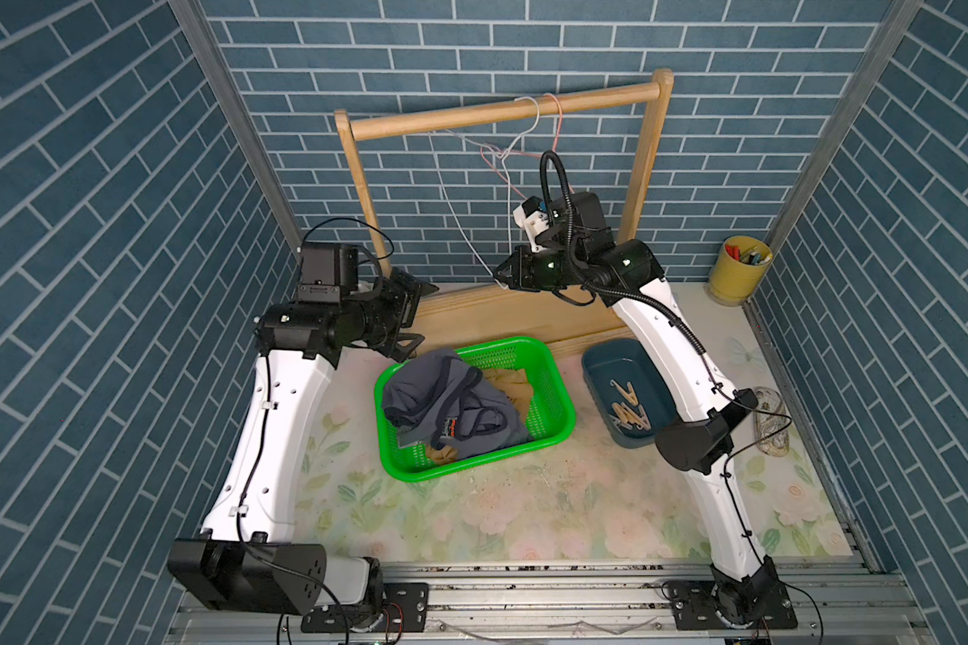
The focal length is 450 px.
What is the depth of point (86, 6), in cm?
58.9
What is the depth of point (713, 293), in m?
1.194
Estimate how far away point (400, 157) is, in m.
0.976
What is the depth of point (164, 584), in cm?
71.7
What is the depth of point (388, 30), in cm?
79.5
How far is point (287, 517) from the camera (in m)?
0.423
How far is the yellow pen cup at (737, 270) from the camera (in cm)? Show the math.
True span ≈ 12.1 cm
Edges: (715, 259), (759, 282)
Span in the image = √((759 − 715)² + (282 − 259)²) = 50 px
Depth = focal length × true span / span in the image = 450 × 12.1 / 50 = 108.9 cm
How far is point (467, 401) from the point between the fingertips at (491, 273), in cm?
25.8
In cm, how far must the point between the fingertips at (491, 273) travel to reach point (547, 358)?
28.4
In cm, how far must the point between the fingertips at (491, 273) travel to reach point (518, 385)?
31.2
